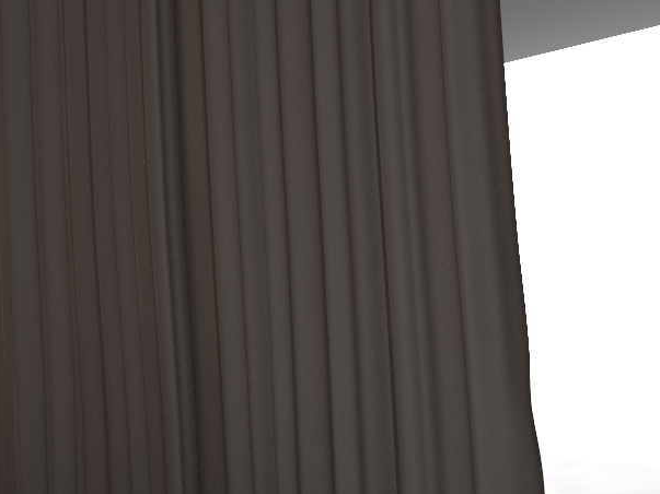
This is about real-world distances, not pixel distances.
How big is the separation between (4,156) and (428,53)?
106 cm

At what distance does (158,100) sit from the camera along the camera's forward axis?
1552mm

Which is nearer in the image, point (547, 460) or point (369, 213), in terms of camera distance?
point (369, 213)

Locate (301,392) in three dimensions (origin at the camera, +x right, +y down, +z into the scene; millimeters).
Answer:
(-38, 197, 1302)

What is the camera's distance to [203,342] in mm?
1489

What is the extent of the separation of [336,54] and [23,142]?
2.81 feet

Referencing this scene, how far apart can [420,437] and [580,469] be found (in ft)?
11.4

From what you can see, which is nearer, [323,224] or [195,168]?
[323,224]

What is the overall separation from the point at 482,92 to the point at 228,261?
1.65 ft

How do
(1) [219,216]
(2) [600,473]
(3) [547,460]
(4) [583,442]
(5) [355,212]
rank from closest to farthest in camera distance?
(5) [355,212] → (1) [219,216] → (2) [600,473] → (3) [547,460] → (4) [583,442]

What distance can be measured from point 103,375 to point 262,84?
25.0 inches

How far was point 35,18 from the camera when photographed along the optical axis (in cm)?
183

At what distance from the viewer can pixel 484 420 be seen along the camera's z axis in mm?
1089

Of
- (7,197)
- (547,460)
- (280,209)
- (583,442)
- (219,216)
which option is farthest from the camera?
(583,442)

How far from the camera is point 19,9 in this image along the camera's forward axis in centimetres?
190

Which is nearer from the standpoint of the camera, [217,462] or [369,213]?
[369,213]

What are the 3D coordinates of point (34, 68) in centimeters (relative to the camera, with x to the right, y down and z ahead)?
(-56, -34, 187)

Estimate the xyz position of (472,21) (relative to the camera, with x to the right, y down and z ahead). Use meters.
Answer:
(0.16, -0.26, 1.11)

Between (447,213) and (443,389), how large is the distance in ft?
0.69

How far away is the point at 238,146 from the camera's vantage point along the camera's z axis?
1.41 meters

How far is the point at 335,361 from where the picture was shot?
1.26 meters

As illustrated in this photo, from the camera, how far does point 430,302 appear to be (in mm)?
1165

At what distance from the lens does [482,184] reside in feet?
3.62
